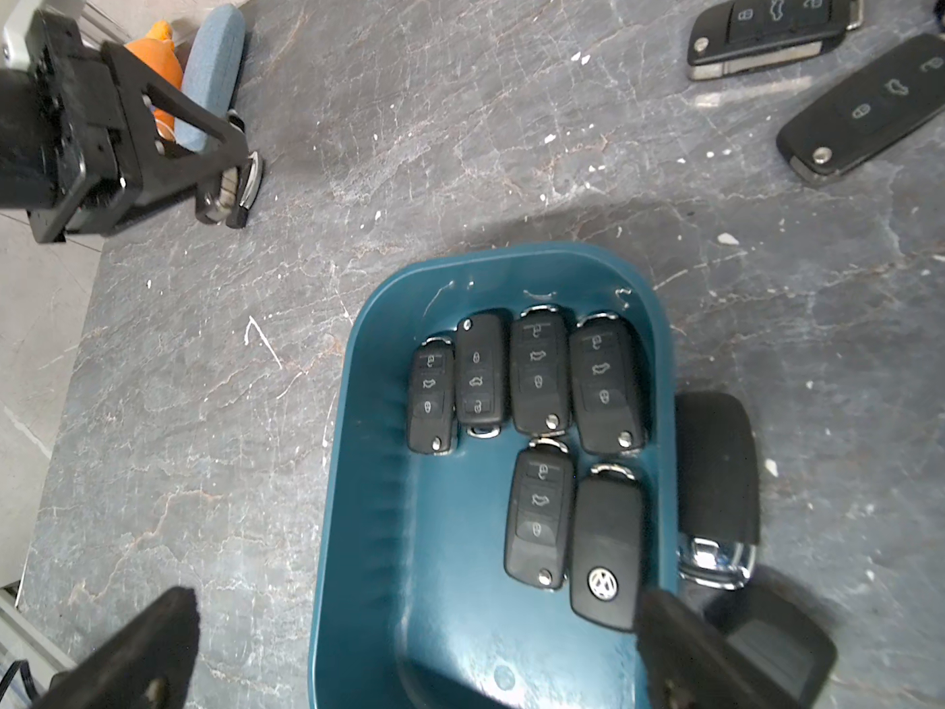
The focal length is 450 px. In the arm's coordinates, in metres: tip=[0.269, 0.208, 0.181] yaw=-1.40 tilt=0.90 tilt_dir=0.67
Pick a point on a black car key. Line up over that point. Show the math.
Black car key: pixel (894, 94)
Spot straight below the gripper: (586, 546)
Offset right in the picture ~ 0.146 m
Offset up in the picture ~ 0.178 m
Picture right, in the arm's axes = (cos(yaw), sin(yaw)) = (cos(-1.40), sin(-1.40)) = (0.170, -0.985)
Picture up, in the arm's axes = (-sin(yaw), cos(yaw)) = (0.985, 0.170)
Move = offset right * picture right + offset up * picture up = 0.146 * (0.170, -0.985) + 0.178 * (0.985, 0.170) = (0.200, -0.114) m
Goal = tip + move = (0.269, 0.208) + (0.200, -0.114) = (0.469, 0.094) m
Distance to move = sqrt(0.200**2 + (-0.114)**2) = 0.230 m
Already lined up (within 0.02 m)? 0.230 >= 0.02, so no
